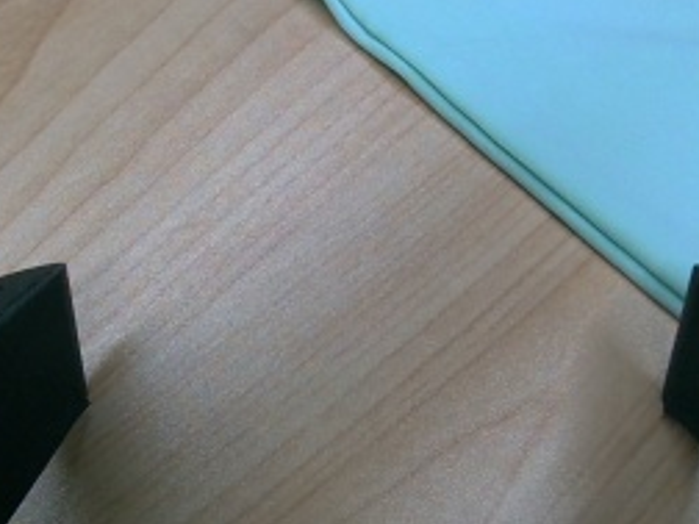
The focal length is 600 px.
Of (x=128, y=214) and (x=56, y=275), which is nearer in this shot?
(x=56, y=275)

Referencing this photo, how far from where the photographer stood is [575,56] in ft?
0.420

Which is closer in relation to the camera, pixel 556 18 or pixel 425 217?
pixel 425 217

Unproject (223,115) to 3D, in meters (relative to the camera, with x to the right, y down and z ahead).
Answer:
(-0.025, -0.029, 0.119)

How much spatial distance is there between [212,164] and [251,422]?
0.162 ft

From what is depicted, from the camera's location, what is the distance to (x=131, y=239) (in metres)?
0.106

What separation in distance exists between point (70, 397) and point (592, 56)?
4.64 inches

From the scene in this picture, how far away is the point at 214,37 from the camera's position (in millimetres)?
128

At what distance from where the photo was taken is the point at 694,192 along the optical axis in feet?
0.376

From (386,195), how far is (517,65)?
1.66 inches

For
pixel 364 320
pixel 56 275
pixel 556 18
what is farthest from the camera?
pixel 556 18

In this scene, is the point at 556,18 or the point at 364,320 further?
the point at 556,18

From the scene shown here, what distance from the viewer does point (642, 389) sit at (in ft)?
0.321

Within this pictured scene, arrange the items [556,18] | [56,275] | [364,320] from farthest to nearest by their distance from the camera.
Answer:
1. [556,18]
2. [364,320]
3. [56,275]

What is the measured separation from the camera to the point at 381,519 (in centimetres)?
8.8

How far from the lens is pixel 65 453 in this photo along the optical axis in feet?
0.295

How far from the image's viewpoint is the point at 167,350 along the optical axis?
0.321ft

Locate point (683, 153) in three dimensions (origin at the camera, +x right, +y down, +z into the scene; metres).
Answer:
(0.064, -0.021, 0.118)

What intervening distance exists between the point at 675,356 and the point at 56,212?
0.343 feet

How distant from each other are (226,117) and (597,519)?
3.75 inches

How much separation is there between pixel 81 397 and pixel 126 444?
0.033ft

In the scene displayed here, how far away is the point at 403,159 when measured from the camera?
0.380 feet

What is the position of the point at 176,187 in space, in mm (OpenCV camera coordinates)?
(-32, -14, 111)
